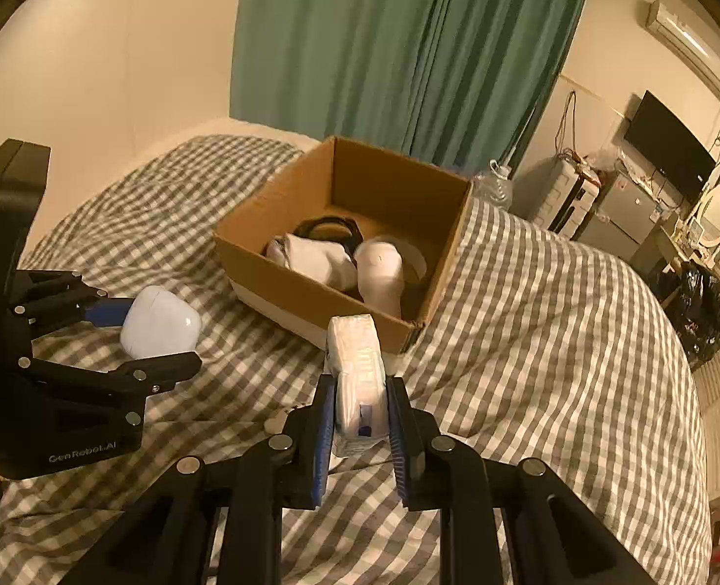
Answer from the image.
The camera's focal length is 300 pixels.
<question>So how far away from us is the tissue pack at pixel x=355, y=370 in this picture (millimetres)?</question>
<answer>110</answer>
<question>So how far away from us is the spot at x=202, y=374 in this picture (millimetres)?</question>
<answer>245</answer>
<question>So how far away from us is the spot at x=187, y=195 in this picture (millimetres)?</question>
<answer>379</answer>
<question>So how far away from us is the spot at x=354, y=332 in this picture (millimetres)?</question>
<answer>123</answer>
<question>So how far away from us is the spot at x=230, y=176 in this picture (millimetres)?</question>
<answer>426</answer>
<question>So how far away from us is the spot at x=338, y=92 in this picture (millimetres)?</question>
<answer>1231</answer>
